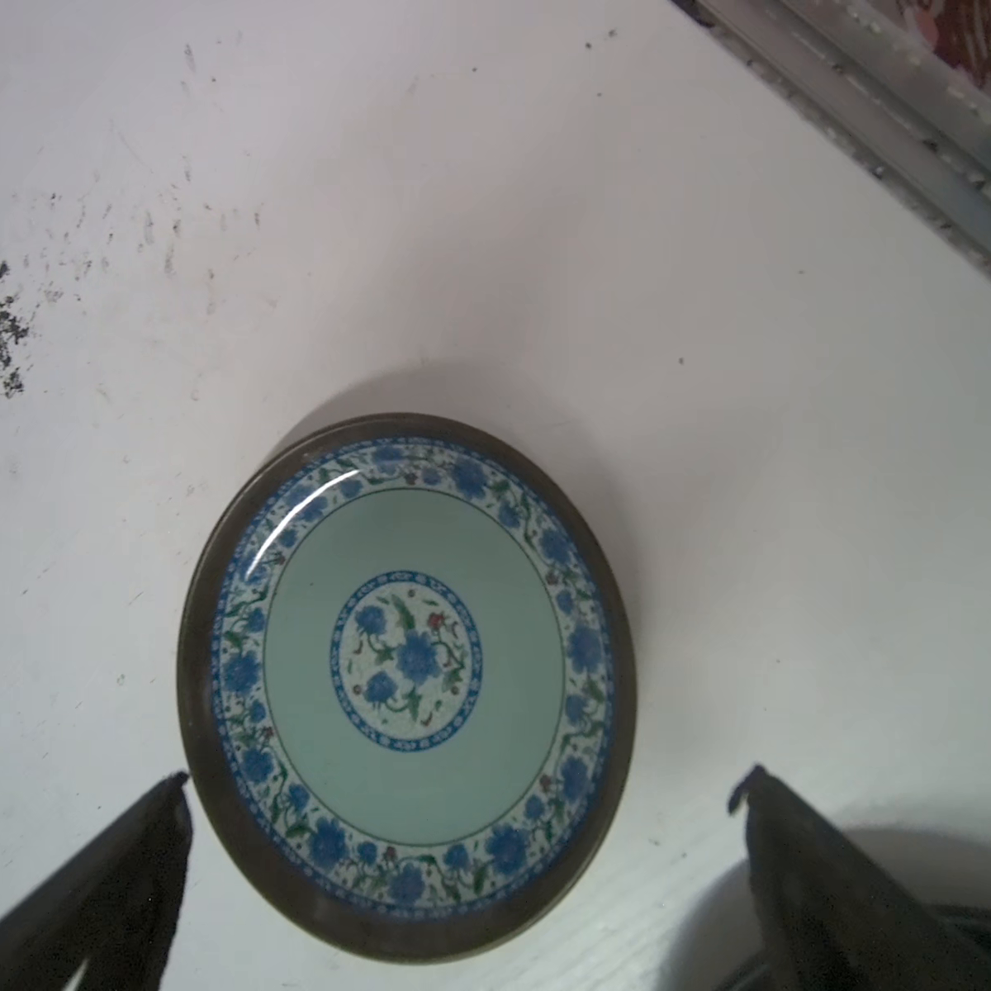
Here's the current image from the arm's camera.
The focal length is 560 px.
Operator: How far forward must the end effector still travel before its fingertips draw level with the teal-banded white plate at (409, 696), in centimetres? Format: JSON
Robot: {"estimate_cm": 7.4}
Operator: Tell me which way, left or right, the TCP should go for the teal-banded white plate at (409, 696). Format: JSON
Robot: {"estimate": "left"}
